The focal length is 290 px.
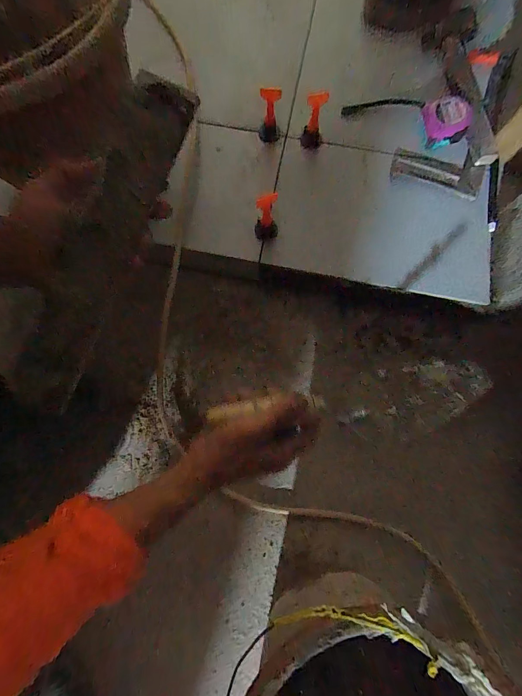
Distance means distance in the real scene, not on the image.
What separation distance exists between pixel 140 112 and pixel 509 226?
0.475 m

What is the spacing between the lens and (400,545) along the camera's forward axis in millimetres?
414

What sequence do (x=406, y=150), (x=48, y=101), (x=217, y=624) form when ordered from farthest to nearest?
(x=406, y=150) > (x=217, y=624) > (x=48, y=101)

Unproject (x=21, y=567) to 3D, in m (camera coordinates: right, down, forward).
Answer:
(-0.171, 0.157, 0.209)

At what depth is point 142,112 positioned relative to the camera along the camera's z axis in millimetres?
267

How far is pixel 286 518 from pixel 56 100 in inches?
21.46

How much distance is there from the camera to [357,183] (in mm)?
461

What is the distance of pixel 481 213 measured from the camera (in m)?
0.436

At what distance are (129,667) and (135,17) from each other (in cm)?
100.5

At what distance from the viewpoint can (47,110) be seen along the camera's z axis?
263 millimetres

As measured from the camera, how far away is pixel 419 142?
456 millimetres

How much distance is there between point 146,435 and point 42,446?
148mm

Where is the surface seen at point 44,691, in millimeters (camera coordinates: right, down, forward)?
(-262, 414, 350)

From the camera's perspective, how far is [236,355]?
19.31 inches

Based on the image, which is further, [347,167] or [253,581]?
[347,167]

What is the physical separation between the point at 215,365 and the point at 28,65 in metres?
0.377

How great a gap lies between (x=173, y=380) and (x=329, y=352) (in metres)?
0.263

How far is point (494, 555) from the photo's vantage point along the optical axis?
1.358 feet

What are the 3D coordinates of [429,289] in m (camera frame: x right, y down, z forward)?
(0.241, -0.084, 0.422)

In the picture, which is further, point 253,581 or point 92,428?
point 92,428

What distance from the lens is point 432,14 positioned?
1.757 feet

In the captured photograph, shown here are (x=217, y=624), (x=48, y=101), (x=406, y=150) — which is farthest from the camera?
(x=406, y=150)

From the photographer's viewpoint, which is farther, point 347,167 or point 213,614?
point 347,167
